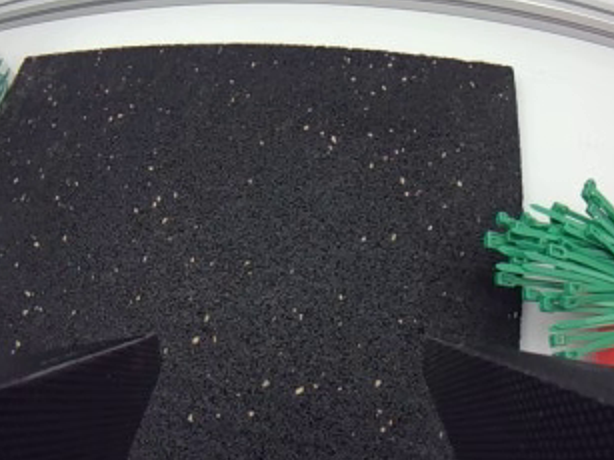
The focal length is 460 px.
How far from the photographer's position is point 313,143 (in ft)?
1.308

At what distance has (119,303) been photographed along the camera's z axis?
1.196ft

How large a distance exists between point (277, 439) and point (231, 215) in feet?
0.614

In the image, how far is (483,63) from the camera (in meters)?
0.412

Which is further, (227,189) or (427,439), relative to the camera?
(227,189)

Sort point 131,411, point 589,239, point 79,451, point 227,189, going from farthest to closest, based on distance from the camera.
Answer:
point 227,189, point 589,239, point 131,411, point 79,451

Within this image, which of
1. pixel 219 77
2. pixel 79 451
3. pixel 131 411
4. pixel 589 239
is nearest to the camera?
pixel 79 451

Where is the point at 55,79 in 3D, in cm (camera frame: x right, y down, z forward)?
(-30.6, -18.5, 47.2)

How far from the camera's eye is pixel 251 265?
365 mm

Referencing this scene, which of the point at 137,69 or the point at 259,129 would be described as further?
the point at 137,69

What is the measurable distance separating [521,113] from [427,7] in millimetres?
164

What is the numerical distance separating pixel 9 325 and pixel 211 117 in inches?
11.30

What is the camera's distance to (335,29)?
1.515 ft

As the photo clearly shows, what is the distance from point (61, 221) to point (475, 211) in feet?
1.254

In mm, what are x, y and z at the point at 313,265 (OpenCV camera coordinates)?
(5, 28, 360)

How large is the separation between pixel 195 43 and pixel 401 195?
0.293m

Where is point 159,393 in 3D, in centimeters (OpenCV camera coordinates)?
(-11.8, 13.1, 33.5)

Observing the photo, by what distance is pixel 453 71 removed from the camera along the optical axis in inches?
16.25

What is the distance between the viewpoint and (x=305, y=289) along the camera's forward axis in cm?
35.3

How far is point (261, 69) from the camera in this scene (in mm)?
435

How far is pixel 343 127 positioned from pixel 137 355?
1.086ft

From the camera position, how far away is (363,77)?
0.419 m

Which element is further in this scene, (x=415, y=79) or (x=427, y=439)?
(x=415, y=79)
